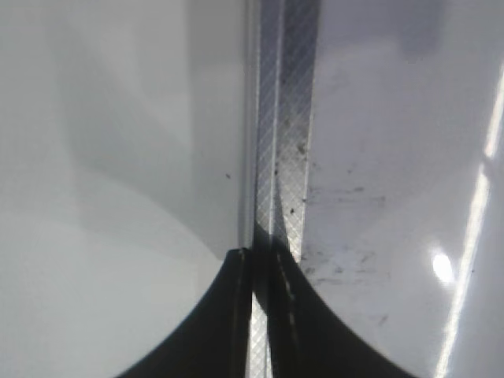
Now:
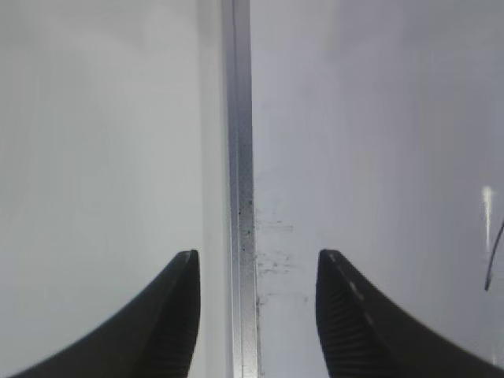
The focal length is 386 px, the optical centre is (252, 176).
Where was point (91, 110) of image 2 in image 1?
out of view
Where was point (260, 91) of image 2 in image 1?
out of view
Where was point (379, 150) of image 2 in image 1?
out of view
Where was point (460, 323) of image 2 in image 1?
out of view
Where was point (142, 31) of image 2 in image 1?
out of view
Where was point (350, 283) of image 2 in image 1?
on the gripper
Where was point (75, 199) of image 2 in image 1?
out of view
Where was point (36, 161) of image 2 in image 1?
out of view
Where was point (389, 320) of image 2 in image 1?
on the gripper
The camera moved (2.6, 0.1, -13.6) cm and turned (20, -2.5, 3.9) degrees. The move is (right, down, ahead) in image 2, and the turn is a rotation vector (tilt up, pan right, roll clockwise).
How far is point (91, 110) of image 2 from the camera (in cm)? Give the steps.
Same point in image 1: out of view, so can't triangulate
Depth: about 24.4 cm
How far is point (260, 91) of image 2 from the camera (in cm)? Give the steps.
Same point in image 1: out of view, so can't triangulate
Depth: about 26.1 cm
